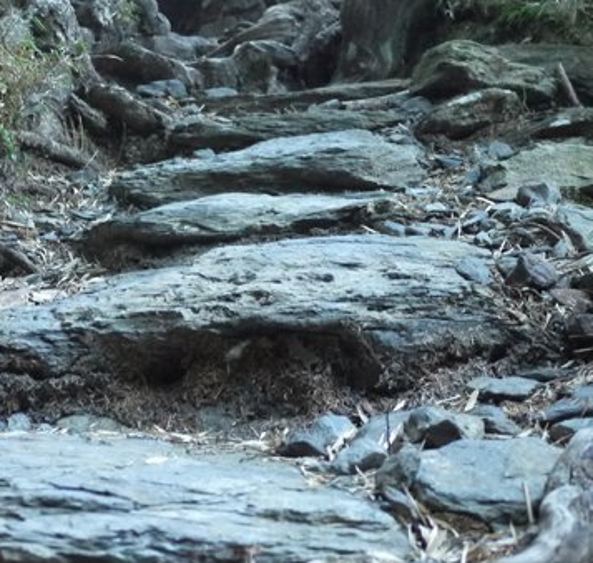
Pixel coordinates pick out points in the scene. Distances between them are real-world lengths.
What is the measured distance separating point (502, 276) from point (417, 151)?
1584mm

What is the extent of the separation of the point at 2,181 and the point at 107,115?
116 cm

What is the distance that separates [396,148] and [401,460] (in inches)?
104

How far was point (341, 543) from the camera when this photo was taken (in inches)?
80.6

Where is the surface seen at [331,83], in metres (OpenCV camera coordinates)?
(0.25, -1.42, 7.21)

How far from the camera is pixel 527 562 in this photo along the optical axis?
1.79 meters

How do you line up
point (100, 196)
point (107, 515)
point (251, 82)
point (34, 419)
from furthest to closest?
1. point (251, 82)
2. point (100, 196)
3. point (34, 419)
4. point (107, 515)

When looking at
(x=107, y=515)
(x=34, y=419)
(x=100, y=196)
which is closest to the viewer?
(x=107, y=515)

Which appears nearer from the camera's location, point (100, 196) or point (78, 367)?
point (78, 367)

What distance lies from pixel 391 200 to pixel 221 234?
2.38 feet

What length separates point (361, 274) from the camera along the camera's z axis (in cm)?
330

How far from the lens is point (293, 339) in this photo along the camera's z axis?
10.1 ft

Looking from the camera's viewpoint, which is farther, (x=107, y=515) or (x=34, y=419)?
(x=34, y=419)

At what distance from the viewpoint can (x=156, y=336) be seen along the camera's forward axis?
122 inches

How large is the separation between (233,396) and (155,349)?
0.29 metres

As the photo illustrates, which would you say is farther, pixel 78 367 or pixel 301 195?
pixel 301 195

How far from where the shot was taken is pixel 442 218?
4143mm

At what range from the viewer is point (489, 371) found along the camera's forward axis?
3.01m

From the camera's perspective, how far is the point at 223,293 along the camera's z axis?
3.22 m

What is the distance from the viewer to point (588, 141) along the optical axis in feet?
16.0

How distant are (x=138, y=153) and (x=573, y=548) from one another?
4.44m

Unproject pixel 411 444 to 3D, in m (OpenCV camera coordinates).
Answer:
(0.28, 0.40, 2.54)

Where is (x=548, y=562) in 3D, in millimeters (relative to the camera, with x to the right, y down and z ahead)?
(434, 484, 1799)
